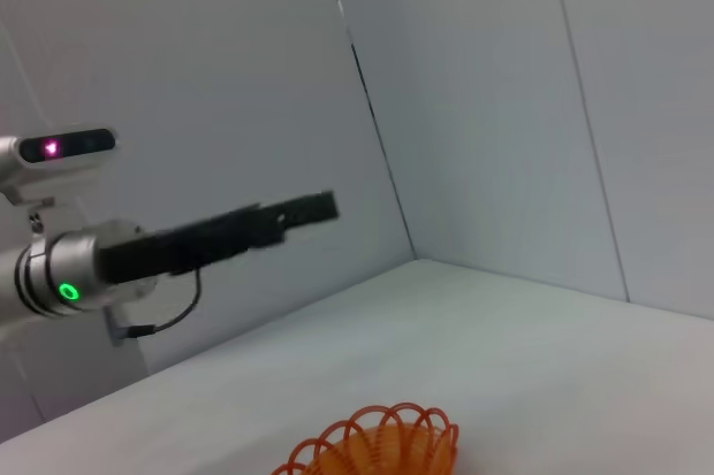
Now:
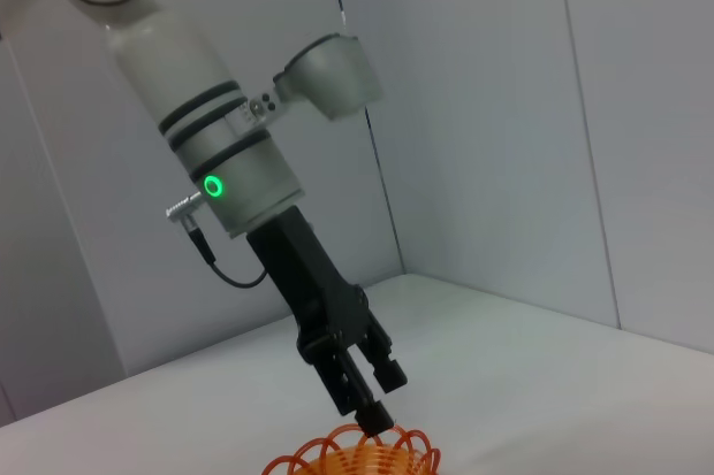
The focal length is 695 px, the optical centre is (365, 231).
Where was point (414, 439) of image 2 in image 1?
[432, 417]
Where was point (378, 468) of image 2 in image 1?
[400, 446]
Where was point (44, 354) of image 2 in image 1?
[69, 358]
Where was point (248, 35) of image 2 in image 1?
[248, 35]
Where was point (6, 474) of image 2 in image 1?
[43, 474]
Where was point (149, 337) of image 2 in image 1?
[170, 335]
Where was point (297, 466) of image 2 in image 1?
[323, 448]
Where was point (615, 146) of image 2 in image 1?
[612, 124]
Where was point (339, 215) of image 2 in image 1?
[347, 207]
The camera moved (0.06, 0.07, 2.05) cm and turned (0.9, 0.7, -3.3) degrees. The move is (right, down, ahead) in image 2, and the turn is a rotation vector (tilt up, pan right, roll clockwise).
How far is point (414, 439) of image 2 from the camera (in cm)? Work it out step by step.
Same point in image 1: (432, 417)
Lens distortion: small
Corrected for the turn = (432, 417) rotated by (-0.9, -0.7, 3.3) degrees = (413, 432)
Parallax in y = 432 − 439 = -7 px, too small to triangulate
Depth ≈ 54.2 cm
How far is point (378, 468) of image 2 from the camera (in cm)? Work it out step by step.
Same point in image 1: (400, 446)
Lens distortion: small
Corrected for the turn = (400, 446) rotated by (-0.9, -0.7, 3.3) degrees = (379, 459)
Parallax in y = 459 − 468 = -9 px, too small to triangulate
Depth ≈ 46.3 cm
